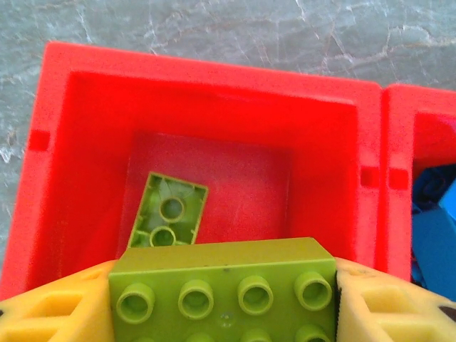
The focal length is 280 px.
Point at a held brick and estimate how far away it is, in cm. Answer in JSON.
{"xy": [221, 267], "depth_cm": 7.7}
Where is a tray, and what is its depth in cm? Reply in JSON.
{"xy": [214, 75], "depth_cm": 9.6}
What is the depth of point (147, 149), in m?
0.17
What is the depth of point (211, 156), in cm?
17.0
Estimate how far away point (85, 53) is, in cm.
9.5
